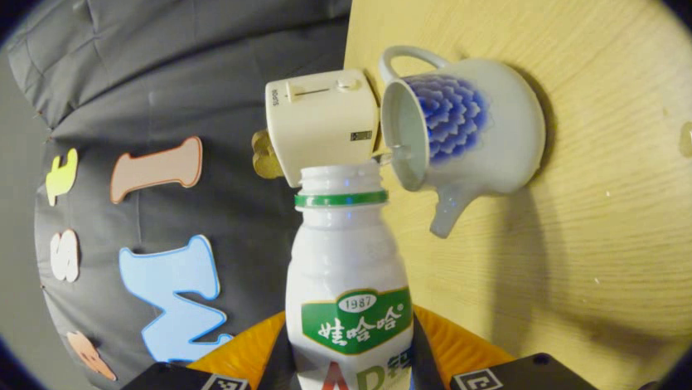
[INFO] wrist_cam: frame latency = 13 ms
Operator: Along the viewing direction, how far away is the spot at pixel (240, 98)?
Robot: Depth: 61.4 cm.
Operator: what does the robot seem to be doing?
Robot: Pouring from a bottle into a teapot.
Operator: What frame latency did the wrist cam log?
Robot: The logged frame latency is 13 ms.
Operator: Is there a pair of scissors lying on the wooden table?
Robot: No, there are no scissors on the table.
Operator: The spot at pixel (168, 75) or the spot at pixel (326, 158): which one is farther away from the camera?
Robot: The spot at pixel (168, 75) sits farther back.
Operator: Need the farther of the spot at pixel (221, 21) and the capless bottle seen at (349, 309) from the camera.
Robot: That's the spot at pixel (221, 21).
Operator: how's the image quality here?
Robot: A bit soft, with fisheye distortion and dark corners.
